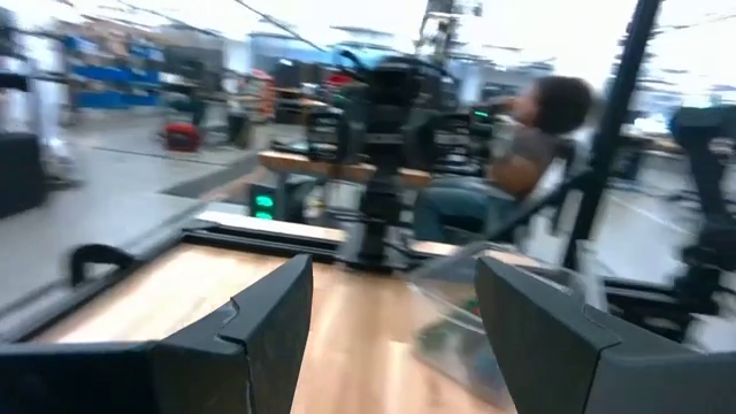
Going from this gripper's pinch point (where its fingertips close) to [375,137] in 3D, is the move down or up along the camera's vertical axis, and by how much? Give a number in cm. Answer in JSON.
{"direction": "up", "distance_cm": 11.4}

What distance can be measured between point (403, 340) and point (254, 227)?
0.440 metres

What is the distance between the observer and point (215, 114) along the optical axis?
5346 millimetres

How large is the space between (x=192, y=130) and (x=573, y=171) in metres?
5.344

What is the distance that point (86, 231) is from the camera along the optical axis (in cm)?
256.4

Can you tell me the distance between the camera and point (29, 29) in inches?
135.56

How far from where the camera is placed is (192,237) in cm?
72.2

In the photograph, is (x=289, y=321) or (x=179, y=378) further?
(x=289, y=321)

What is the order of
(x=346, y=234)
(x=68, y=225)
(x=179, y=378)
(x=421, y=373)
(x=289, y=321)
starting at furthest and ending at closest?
1. (x=68, y=225)
2. (x=346, y=234)
3. (x=421, y=373)
4. (x=289, y=321)
5. (x=179, y=378)

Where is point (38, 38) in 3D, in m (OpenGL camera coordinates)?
(-3.144, 1.624, -3.495)

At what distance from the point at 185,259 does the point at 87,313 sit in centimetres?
18.6

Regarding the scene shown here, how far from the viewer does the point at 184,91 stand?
206.19 inches

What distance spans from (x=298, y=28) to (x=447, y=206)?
16.912ft

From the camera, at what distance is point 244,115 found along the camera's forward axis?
5357mm

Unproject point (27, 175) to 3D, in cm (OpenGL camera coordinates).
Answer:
(-261.8, 26.3, -280.8)

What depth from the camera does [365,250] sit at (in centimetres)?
69.7

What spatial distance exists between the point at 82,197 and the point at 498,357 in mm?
3980

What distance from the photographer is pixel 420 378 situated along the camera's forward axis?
440 millimetres

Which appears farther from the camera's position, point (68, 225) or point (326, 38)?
point (326, 38)

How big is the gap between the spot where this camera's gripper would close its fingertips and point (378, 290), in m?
0.532

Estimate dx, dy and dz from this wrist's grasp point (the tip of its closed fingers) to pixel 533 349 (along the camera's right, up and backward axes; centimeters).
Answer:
(2.4, -1.0, 3.2)

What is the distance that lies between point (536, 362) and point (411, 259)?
621mm

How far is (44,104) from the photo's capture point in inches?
138.21

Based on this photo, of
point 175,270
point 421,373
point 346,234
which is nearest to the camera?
point 421,373

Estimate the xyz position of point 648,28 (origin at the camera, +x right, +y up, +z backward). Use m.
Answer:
(0.411, 0.269, -0.545)

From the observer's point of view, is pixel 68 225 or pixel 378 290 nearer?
pixel 378 290

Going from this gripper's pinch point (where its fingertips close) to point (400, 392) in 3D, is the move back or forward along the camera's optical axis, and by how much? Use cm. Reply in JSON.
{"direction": "forward", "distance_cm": 30.7}
